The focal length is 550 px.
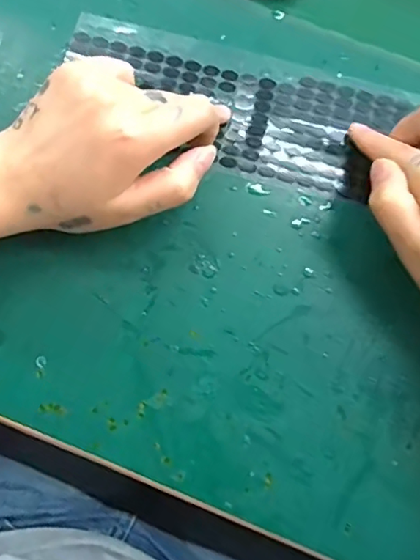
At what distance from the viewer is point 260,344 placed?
1.090ft

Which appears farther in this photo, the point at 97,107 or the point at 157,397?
the point at 157,397

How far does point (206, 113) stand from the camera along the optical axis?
270 mm

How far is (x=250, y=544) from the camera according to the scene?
475 millimetres

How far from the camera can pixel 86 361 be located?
325mm

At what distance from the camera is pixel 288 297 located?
33.6 cm

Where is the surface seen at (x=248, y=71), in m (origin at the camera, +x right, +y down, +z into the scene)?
(0.024, -0.134, 0.341)

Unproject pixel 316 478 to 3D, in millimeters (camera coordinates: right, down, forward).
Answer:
(59, 111, 332)

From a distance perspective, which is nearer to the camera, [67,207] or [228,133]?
[67,207]

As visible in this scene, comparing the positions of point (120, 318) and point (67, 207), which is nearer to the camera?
point (67, 207)

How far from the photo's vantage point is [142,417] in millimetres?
325

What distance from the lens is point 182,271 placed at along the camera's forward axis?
1.082 feet

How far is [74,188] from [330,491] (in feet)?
0.729

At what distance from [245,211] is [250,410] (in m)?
0.118

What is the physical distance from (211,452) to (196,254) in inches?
4.46

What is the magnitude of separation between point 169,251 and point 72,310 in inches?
2.69

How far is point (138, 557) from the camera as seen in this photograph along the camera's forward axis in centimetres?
41.3

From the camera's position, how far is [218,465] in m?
0.326

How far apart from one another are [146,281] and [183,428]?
87 mm

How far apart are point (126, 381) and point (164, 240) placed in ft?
0.283

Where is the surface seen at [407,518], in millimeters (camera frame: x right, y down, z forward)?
(108, 130, 331)
